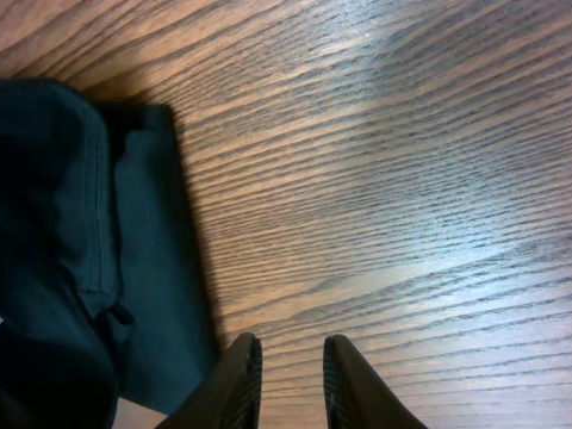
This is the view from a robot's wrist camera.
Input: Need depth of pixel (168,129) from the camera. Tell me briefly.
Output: Measured from the camera, pixel (168,129) is 17.1cm away.
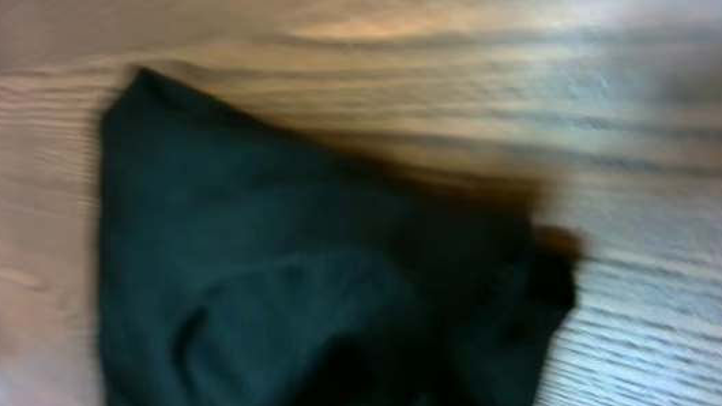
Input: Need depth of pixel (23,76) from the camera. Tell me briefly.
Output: Measured from the camera, pixel (23,76) is 28.7cm away.
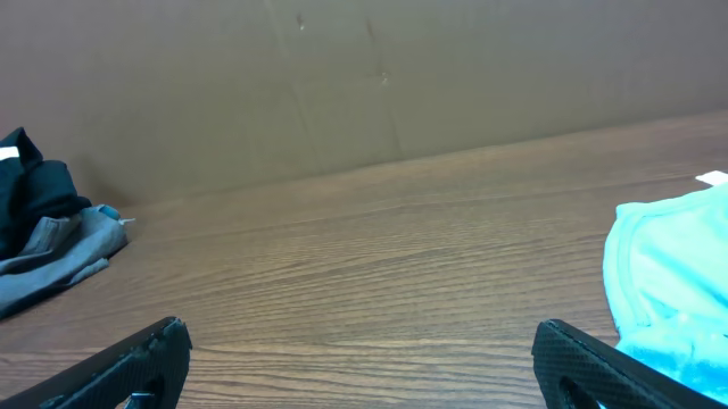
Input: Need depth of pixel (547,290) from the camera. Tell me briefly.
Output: Measured from the camera, pixel (547,290) is 31.9cm away.
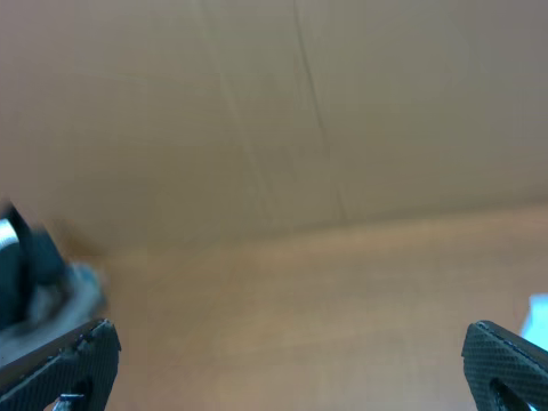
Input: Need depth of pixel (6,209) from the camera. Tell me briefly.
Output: Measured from the camera, pixel (6,209) is 70.9cm away.
